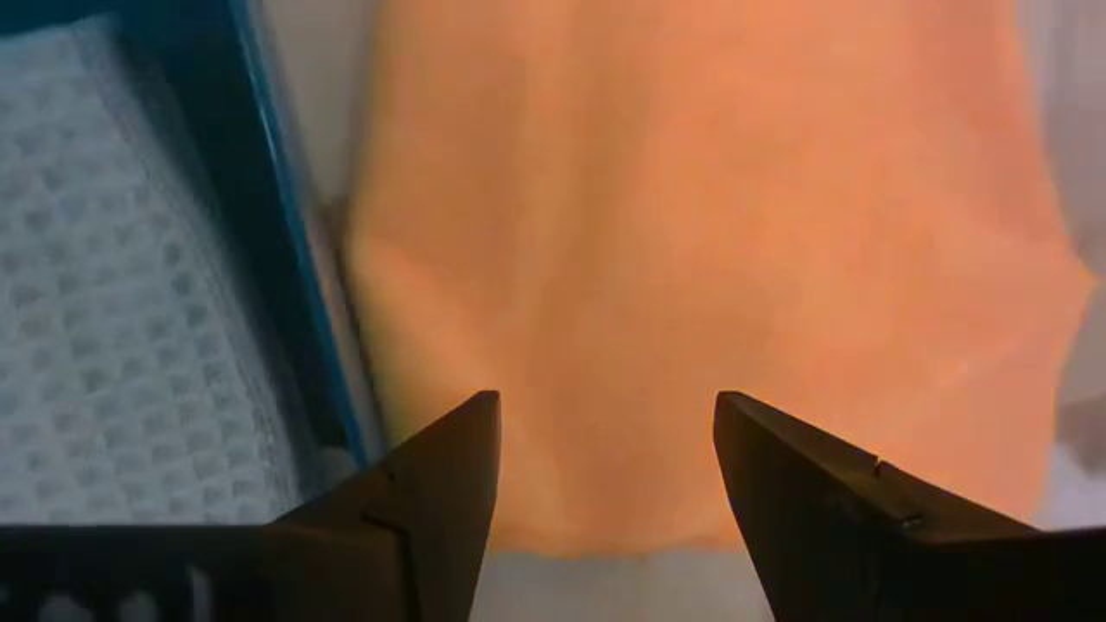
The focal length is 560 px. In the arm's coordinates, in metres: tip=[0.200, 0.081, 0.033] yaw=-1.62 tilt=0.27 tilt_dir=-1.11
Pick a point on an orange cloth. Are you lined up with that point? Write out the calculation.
Orange cloth: pixel (704, 196)
Going straight down, the gripper lands at: (553, 345)
Gap right in the image ≈ 0.045 m
Gap up in the image ≈ 0.039 m
Image right, in the arm's axes = (cos(yaw), sin(yaw)) = (cos(-1.62), sin(-1.62)) = (-0.049, -0.999)
Image up, in the arm's axes = (-sin(yaw), cos(yaw)) = (0.999, -0.049)
Move = gap right × image right + gap up × image up = 0.045 × (-0.049, -0.999) + 0.039 × (0.999, -0.049) = (0.037, -0.047) m
Goal = tip + move = (0.200, 0.081) + (0.037, -0.047) = (0.237, 0.034) m
Length of the move = √(0.037² + (-0.047)²) = 0.060 m
Lined up (within 0.02 m)? 0.060 ≥ 0.02, so no
